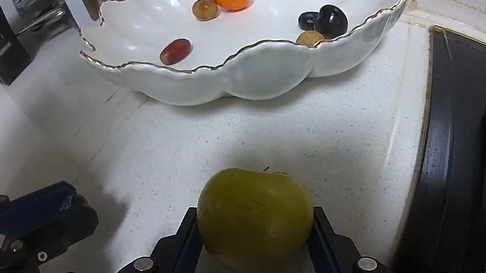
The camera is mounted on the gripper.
Switching sharp focus from the blueberry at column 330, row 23 to the green apple, should the focus distance move nearer or farther?
nearer
Is it false that the green apple is closer to the camera than the blueberry?
no
A mislabeled point sits on the blueberry although it was supposed to mark the green apple. Is the mistake an offset to the right or left?
right
Using the usual image convention with the origin at the top-left corner, which has a smaller row index: the green apple or the blueberry?
the blueberry
If the blueberry and the green apple were swept leftward together in the camera's view, which of the blueberry or the green apple would be at the back, liable to be bumped from behind?
the blueberry
